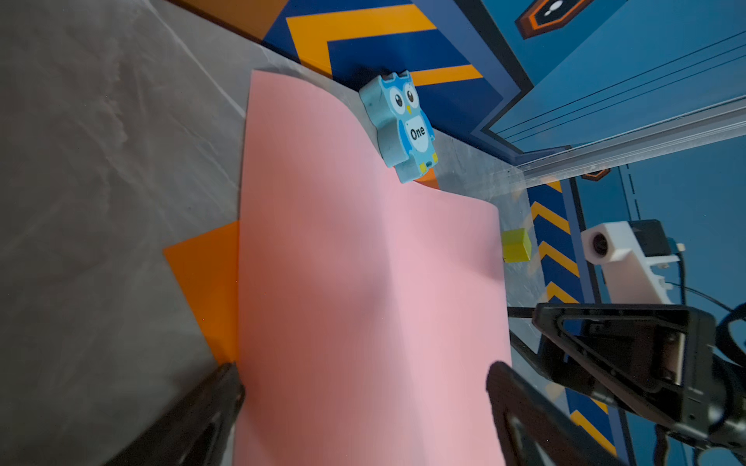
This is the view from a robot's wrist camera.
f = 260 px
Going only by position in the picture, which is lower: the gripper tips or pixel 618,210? the gripper tips
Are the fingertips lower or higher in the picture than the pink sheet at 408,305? lower
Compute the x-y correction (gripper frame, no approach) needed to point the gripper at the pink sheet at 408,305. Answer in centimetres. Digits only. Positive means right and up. 2.9, -3.4
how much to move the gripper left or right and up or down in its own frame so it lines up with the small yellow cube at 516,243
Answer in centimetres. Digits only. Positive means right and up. 19.2, -7.6
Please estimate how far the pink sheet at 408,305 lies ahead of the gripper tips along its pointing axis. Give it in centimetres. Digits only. 7.2
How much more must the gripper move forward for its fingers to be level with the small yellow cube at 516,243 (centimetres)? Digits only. 22.3
